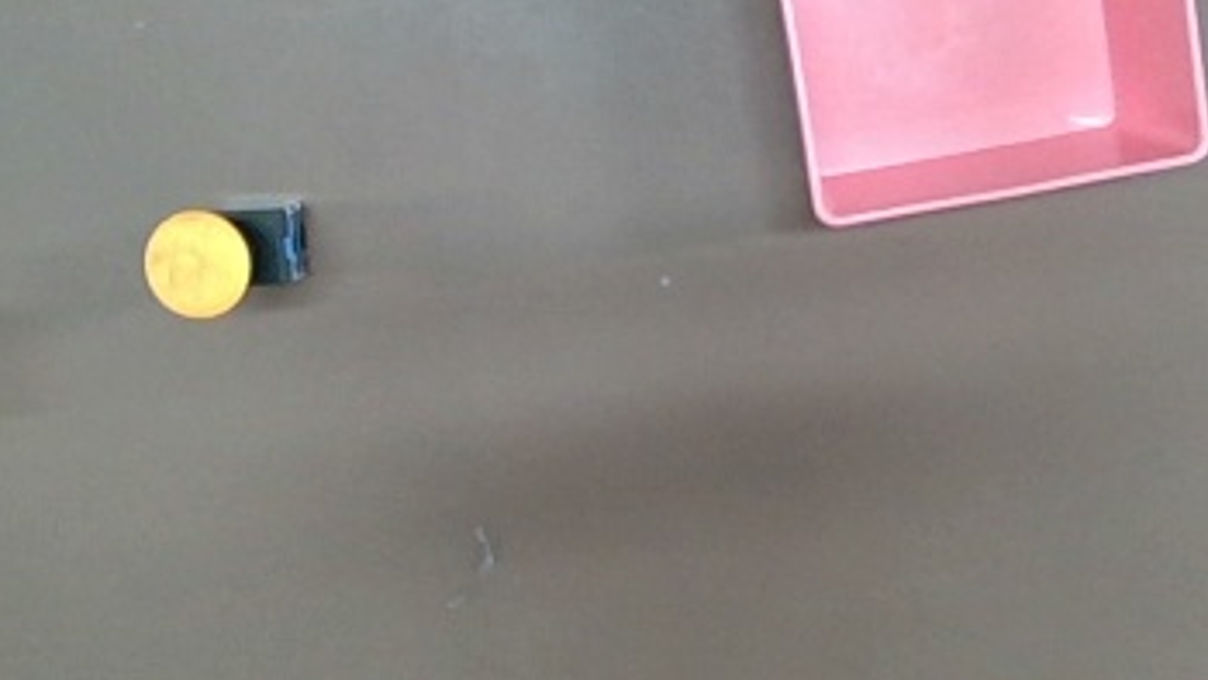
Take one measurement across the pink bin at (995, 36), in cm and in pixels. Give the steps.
Actual size ≈ 14.9 cm
Edges: (795, 77), (1192, 7)
Apparent size = √((1192 - 795)² + (77 - 7)²) = 403 px
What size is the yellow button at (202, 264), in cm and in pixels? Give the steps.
Actual size ≈ 3.8 cm
Edges: (146, 264), (250, 264)
Apparent size = 250 - 146 = 104 px
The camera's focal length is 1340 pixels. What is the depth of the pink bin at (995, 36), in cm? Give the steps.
Depth = focal length × actual size / apparent size = 1340 × 14.9 / 403 = 49.5 cm
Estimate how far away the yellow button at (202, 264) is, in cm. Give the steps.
Depth = focal length × actual size / apparent size = 1340 × 3.8 / 104 = 49.0 cm
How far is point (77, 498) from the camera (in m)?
0.57
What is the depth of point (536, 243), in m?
0.55
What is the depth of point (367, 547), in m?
0.57
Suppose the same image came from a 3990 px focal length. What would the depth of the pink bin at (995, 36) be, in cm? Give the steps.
Depth = focal length × actual size / apparent size = 3990 × 14.9 / 403 = 147.5 cm
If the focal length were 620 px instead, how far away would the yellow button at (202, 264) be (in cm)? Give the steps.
Depth = focal length × actual size / apparent size = 620 × 3.8 / 104 = 22.7 cm
